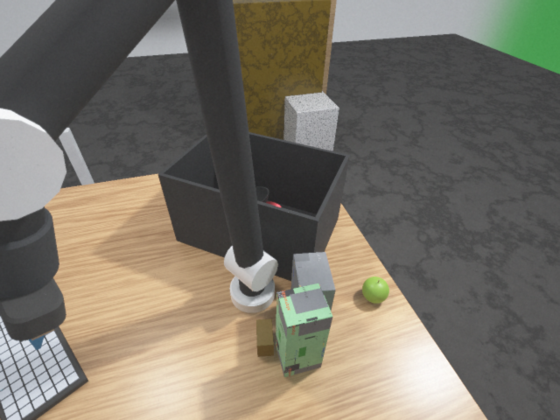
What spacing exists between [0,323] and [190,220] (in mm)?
440

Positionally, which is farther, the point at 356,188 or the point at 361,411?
the point at 356,188

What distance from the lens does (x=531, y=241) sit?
6.564 ft

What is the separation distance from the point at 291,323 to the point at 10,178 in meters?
0.399

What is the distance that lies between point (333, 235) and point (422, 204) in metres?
1.574

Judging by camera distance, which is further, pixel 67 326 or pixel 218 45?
pixel 67 326

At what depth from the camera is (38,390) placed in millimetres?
590

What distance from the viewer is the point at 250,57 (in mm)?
2217

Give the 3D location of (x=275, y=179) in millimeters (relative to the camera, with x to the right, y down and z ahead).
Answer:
(-14, -88, 952)

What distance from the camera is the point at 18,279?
29.0 cm

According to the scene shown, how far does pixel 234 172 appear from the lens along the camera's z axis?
0.481 metres

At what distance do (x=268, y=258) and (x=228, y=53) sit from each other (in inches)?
15.84

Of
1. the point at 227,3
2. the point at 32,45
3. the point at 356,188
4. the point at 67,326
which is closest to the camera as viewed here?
the point at 32,45

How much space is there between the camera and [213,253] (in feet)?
2.801

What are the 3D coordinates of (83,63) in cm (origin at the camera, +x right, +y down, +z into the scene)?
(-15.1, -11.3, 25.2)

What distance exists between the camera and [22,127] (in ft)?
0.729

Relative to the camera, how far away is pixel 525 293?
5.649ft
